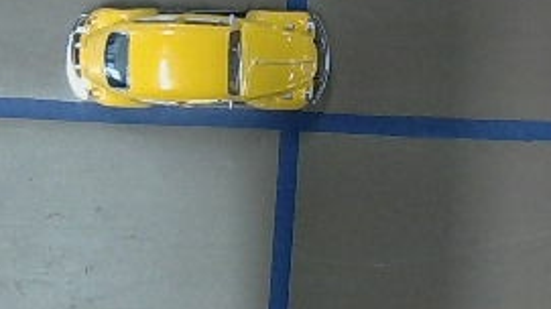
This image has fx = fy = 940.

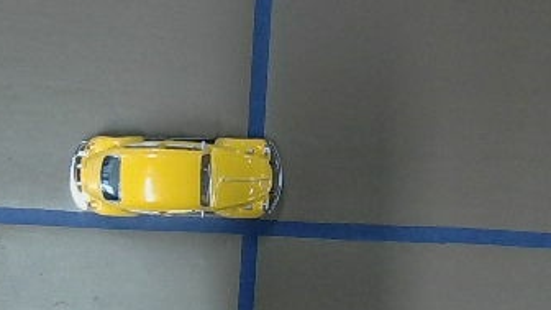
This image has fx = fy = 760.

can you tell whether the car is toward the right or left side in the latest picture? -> Left.
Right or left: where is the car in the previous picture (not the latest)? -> Left.
